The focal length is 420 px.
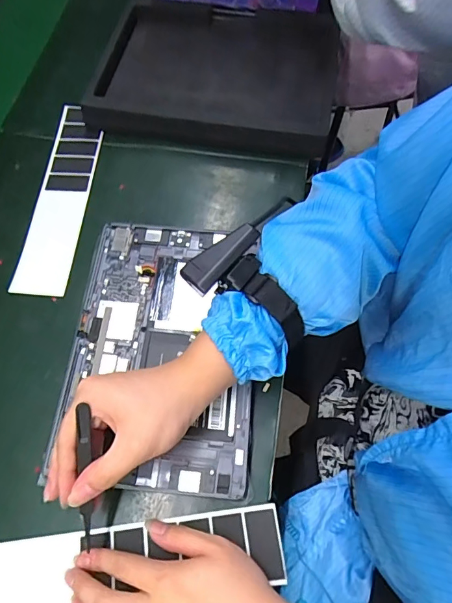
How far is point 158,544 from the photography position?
0.331m

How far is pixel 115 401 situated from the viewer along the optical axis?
29.6 cm

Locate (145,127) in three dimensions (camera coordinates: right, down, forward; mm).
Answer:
(-98, -210, 511)

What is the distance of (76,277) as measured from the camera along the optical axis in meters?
0.441

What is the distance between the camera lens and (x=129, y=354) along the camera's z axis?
39.3cm

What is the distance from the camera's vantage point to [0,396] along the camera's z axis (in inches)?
15.48

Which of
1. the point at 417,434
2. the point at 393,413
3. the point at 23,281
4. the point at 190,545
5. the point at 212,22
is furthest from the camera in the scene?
the point at 212,22

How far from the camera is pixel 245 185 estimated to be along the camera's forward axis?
494 mm

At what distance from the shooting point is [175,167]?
511 millimetres

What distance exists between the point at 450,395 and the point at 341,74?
2.641 ft

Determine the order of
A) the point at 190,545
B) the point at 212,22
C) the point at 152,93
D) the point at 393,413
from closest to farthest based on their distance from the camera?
the point at 190,545 < the point at 393,413 < the point at 152,93 < the point at 212,22

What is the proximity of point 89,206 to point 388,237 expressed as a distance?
0.321 meters

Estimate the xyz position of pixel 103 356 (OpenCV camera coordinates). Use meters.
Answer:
(-0.114, 0.050, 0.392)

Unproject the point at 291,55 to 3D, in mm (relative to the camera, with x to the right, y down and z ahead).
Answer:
(86, -323, 558)

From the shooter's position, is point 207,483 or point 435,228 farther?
point 207,483

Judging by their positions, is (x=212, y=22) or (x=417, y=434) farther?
(x=212, y=22)

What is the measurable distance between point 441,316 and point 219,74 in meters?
0.430

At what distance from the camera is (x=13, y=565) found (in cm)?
33.3

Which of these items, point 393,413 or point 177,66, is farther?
point 177,66

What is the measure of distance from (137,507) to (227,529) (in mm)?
77

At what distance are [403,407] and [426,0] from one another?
311 millimetres

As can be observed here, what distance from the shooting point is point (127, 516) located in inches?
13.81

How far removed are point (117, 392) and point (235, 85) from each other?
42.8cm
